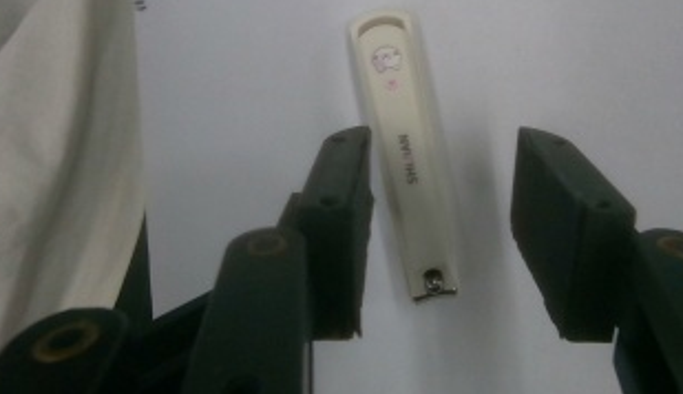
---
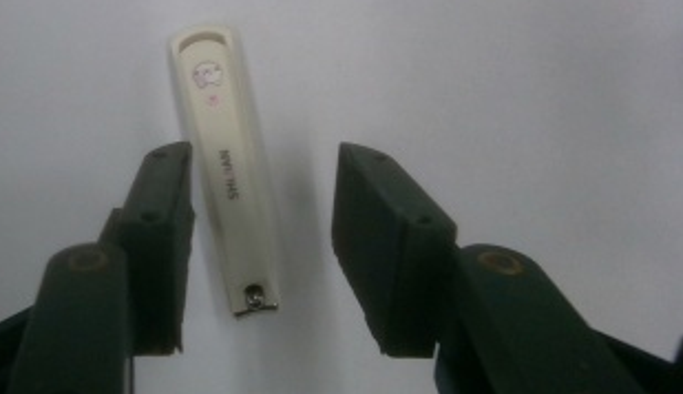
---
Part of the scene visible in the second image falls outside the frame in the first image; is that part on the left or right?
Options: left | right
right
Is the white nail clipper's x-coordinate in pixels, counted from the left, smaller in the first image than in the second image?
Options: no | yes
no
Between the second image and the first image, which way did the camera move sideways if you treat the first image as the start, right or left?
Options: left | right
right
